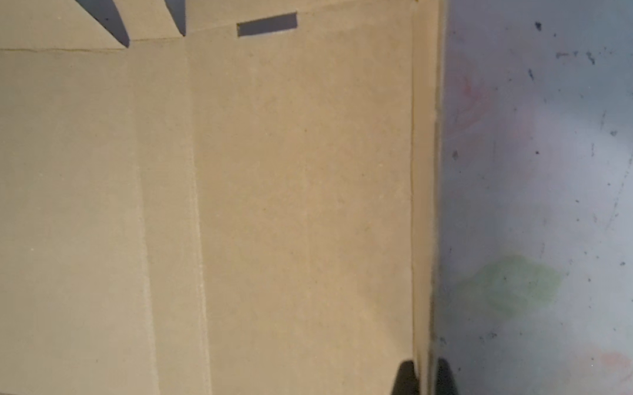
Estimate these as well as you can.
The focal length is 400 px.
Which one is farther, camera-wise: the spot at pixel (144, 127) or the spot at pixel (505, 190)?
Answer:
the spot at pixel (144, 127)
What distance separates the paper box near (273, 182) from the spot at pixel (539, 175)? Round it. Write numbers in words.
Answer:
five inches
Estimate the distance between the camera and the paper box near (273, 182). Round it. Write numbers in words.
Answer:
six inches
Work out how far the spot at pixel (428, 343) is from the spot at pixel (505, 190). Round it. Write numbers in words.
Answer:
four inches
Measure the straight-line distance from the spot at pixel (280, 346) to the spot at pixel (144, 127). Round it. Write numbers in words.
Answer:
five inches
